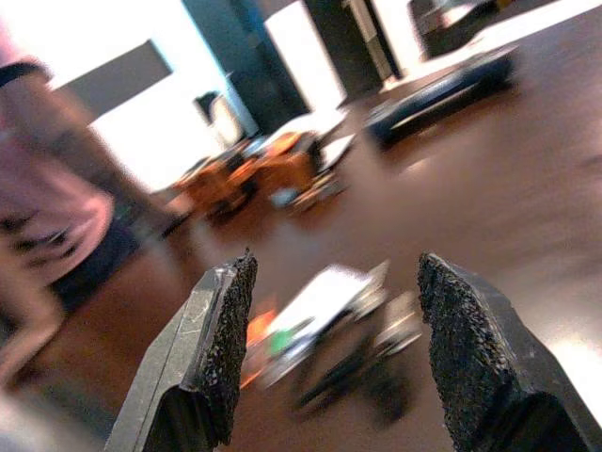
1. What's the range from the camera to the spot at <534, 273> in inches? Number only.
9.3
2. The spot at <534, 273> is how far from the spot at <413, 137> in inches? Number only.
13.4
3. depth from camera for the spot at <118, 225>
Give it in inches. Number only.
35.0
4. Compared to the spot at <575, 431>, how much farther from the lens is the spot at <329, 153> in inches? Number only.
22.6
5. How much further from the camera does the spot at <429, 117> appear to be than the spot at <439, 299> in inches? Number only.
18.4
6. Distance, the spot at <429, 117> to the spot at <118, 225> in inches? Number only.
28.3
